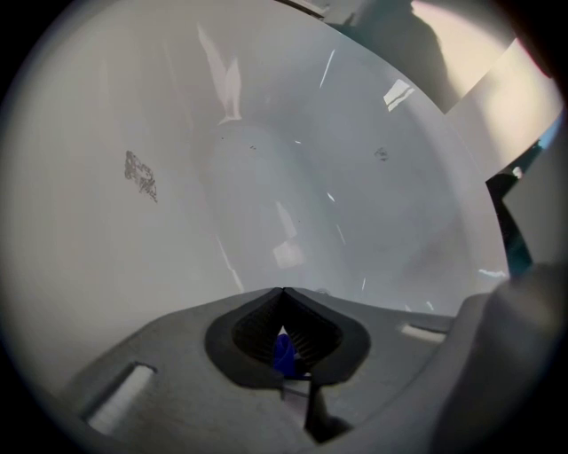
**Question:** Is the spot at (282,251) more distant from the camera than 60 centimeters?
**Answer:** No.

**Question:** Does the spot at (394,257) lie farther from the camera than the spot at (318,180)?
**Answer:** No.

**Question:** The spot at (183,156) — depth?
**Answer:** 31.9 centimeters.

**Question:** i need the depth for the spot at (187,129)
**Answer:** 32.0 centimeters.

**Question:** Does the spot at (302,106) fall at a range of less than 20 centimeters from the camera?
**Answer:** No.

